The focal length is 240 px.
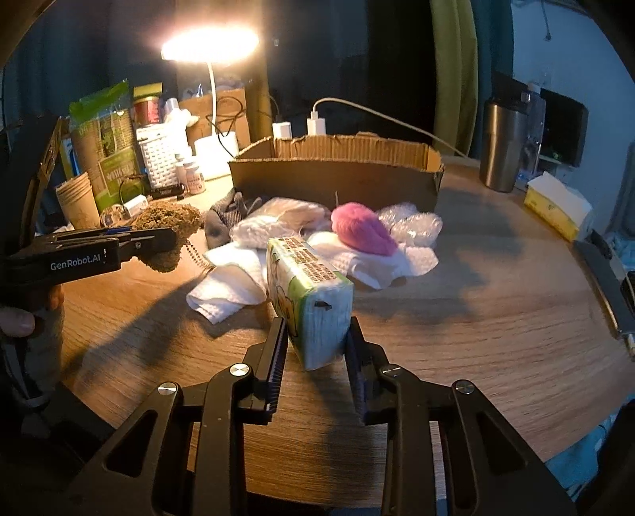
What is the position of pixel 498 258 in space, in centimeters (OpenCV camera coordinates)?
(19.6, -0.1, 20.5)

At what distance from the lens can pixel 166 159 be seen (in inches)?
15.02

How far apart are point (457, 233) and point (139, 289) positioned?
1.155ft

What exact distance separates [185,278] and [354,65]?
0.97m

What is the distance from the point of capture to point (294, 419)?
119 millimetres

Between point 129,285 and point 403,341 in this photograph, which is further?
point 129,285

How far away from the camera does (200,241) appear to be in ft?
0.88

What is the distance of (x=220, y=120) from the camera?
0.45m

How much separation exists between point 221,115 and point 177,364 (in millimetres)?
501

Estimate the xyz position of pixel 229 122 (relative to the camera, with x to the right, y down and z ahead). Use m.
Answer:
(-0.188, -0.307, 0.463)

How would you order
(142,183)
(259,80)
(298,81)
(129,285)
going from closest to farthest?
(129,285) → (142,183) → (259,80) → (298,81)

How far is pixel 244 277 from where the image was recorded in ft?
0.57

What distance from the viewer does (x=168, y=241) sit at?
0.17m

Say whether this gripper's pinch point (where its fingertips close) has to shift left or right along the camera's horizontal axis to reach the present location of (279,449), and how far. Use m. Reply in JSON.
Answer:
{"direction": "left", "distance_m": 0.020}

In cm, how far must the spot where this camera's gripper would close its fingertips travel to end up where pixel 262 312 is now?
6.7

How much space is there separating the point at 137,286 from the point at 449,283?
308 millimetres

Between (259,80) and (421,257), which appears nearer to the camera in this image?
(421,257)

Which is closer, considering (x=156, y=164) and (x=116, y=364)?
(x=116, y=364)

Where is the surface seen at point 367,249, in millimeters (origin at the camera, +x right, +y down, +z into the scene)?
(41, -8, 184)

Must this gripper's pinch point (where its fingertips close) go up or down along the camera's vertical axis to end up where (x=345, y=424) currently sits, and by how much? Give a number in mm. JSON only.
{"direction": "down", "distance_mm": 56}

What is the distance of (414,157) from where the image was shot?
12.44 inches

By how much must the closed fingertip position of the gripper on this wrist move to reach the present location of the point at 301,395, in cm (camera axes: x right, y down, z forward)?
(-0.8, 4.5, 0.1)

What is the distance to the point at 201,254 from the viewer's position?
24.7 cm

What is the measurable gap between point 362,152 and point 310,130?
0.656ft

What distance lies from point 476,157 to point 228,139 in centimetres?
99.1

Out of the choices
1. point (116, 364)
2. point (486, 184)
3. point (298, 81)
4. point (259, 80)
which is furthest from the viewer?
point (298, 81)

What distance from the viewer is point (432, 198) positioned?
0.23 metres
